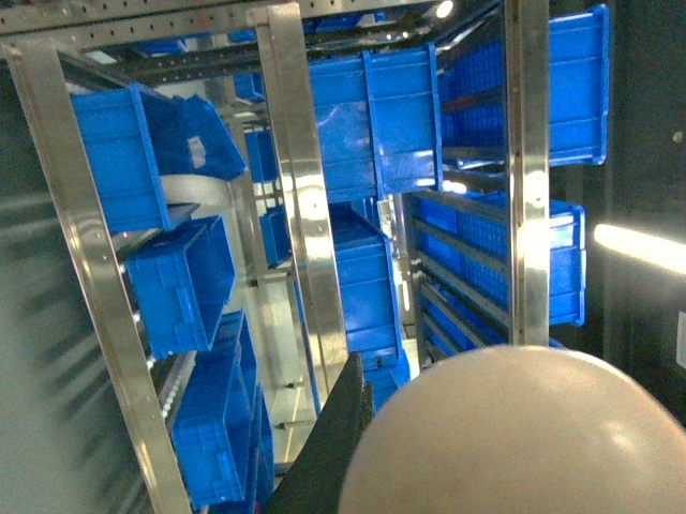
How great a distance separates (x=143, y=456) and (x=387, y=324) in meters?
0.82

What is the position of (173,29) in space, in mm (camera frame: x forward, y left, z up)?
(1089, 459, 605)

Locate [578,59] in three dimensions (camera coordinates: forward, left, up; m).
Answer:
(1.010, -0.527, 0.490)

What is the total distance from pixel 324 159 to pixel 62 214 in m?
0.64

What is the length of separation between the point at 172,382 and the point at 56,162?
0.80 metres

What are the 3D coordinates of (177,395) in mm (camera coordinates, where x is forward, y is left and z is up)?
(1617, 663, -485)

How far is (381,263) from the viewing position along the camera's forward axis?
1.17 meters

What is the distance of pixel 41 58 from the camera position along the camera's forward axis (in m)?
0.97

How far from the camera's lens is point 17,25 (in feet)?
3.54

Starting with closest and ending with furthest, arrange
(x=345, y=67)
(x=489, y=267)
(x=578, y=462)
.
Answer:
(x=578, y=462) → (x=345, y=67) → (x=489, y=267)

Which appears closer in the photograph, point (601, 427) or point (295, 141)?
point (601, 427)

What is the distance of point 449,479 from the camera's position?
0.208 ft

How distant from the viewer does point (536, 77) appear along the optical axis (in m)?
0.97

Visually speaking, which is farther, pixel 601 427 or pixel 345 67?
pixel 345 67

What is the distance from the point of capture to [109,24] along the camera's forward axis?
1083 mm

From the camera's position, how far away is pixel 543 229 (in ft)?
3.69

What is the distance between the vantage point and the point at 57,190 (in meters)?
1.02

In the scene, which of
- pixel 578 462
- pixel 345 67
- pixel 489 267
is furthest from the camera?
pixel 489 267

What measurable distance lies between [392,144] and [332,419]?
1061 mm

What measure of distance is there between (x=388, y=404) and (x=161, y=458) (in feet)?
4.78

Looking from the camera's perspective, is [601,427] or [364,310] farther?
[364,310]

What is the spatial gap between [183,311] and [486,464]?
1313mm

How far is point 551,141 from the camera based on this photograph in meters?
1.08
